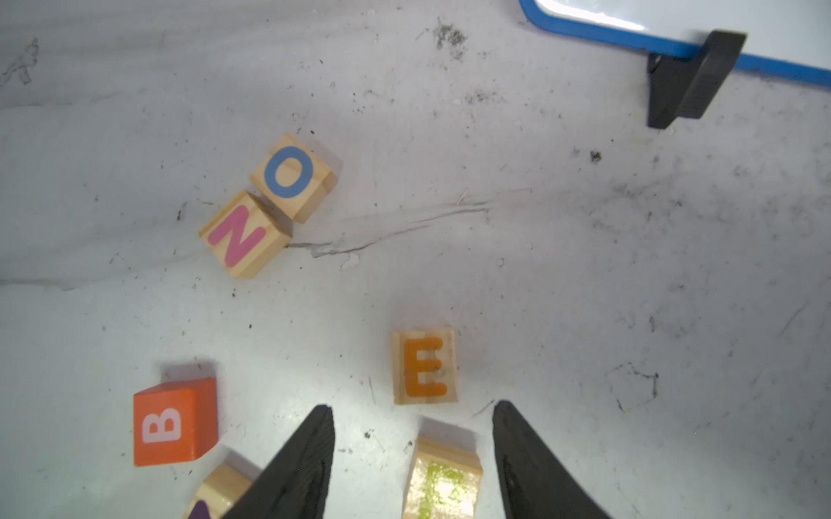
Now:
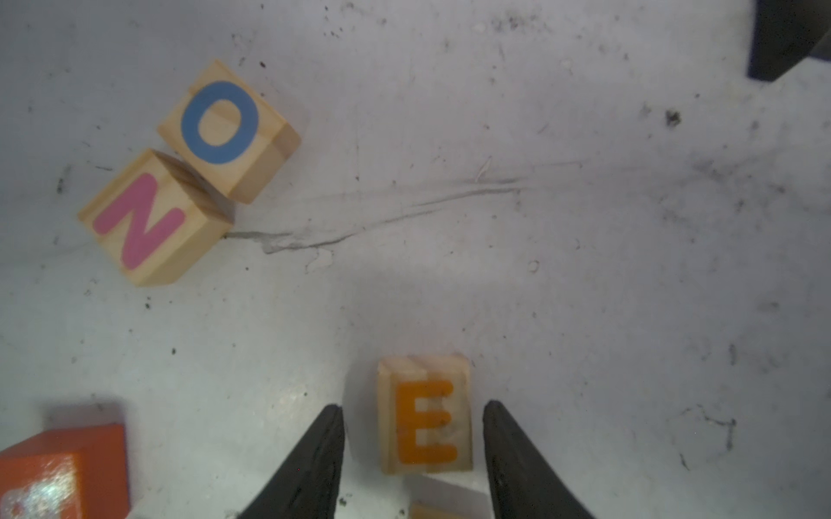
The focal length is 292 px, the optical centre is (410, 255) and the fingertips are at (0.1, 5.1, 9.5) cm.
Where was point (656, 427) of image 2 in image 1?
[597, 379]
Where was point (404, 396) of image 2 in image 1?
[409, 349]
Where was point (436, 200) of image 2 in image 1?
[430, 218]
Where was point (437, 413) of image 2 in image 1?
[432, 361]
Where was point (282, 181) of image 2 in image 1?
[325, 208]
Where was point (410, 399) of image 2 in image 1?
[413, 351]
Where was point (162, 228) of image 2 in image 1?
[251, 240]
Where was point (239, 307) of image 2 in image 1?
[295, 294]
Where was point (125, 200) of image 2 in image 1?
[228, 223]
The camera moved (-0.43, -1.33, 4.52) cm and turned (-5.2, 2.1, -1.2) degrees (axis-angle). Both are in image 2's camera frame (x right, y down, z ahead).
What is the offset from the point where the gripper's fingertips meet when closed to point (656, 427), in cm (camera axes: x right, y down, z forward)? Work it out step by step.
Same point in image 1: (597, 379)
Lens distortion: small
Without the rotation = (597, 379) rotated by (5.2, -2.1, 1.2) degrees = (574, 350)
Shift in x = 574 - 656 = -82 px
Pixels from centre = 574 - 410 = 164 px
Depth = (focal length · move right - pixels from centre · move ahead) / shift = (292 · (-0.43) - 164 · 4.52) / (-82) = (-125.56 - 741.28) / (-82) = -866.84 / (-82) = 10.6 cm
Right of the camera ≈ 9.0 cm
Down from the camera ≈ 5.9 cm
Offset = (right, down, depth) - fingertips = (9.0, 5.9, 10.6) - (0.1, 5.1, 9.5) = (8.9, 0.8, 1.1) cm
Would closing now pinch that exact spot? no
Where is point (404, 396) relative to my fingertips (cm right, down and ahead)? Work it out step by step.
Same point in image 1: (409, 349)
Lens distortion: small
Without the rotation = (409, 349) rotated by (5.2, -2.1, 1.2) degrees = (397, 320)
Shift in y = 320 - 396 = -76 px
Pixels from centre = 320 - 255 = 65 px
Depth = (focal length · move down - pixels from centre · move ahead) / shift = (292 · (-1.33) - 65 · 4.52) / (-76) = (-388.36 - 293.8) / (-76) = -682.16 / (-76) = 9.0 cm
Right of the camera ≈ -0.2 cm
Down from the camera ≈ 4.1 cm
Offset = (right, down, depth) - fingertips = (-0.2, 4.1, 9.0) - (0.1, 5.1, 9.5) = (-0.3, -1.0, -0.5) cm
Would closing now pinch that exact spot? maybe
